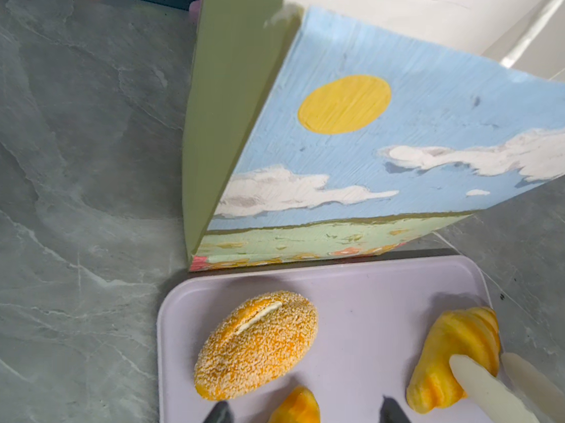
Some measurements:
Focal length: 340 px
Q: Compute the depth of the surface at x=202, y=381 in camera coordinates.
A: approx. 0.262 m
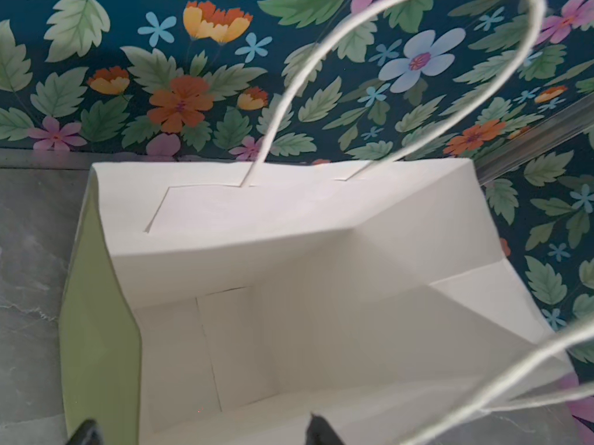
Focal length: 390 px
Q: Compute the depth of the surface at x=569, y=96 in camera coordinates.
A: approx. 0.669 m
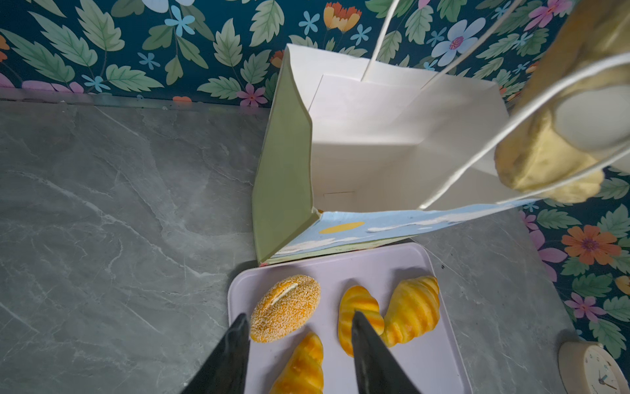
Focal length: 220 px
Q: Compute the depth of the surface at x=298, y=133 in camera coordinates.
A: approx. 0.142 m
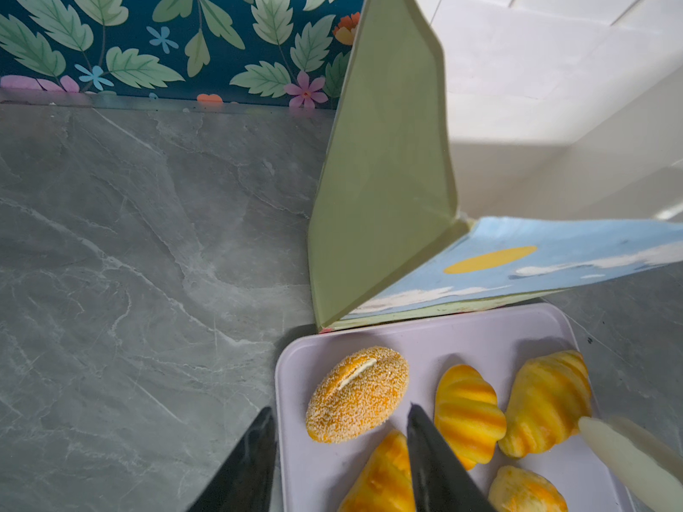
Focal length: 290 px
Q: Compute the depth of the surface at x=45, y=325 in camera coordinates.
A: approx. 0.265 m
